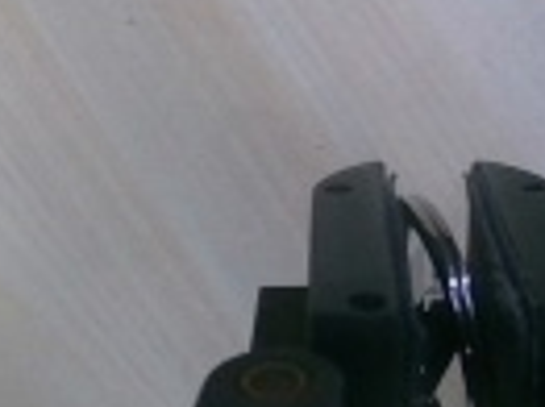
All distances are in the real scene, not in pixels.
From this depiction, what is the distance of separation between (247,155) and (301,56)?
0.020 metres

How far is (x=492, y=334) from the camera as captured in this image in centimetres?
8.9

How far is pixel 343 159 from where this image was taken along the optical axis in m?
0.156

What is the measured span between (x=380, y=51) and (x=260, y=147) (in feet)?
0.087

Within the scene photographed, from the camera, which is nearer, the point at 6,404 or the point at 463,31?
the point at 463,31

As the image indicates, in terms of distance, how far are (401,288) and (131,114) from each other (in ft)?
0.292

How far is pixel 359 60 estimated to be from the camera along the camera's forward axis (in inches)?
6.04

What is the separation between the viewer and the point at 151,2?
15.9 cm

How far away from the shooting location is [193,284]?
0.162 m

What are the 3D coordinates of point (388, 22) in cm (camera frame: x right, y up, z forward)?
(2.0, 3.1, 15.2)

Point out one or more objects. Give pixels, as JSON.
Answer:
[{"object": "small metal ring", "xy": [434, 284]}]

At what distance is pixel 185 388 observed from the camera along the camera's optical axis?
0.164 metres

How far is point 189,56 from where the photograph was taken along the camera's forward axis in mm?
159

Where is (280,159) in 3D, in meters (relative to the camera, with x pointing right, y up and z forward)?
(0.002, 0.008, 0.157)

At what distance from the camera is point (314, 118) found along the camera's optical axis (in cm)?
15.6

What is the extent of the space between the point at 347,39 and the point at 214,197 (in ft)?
0.118
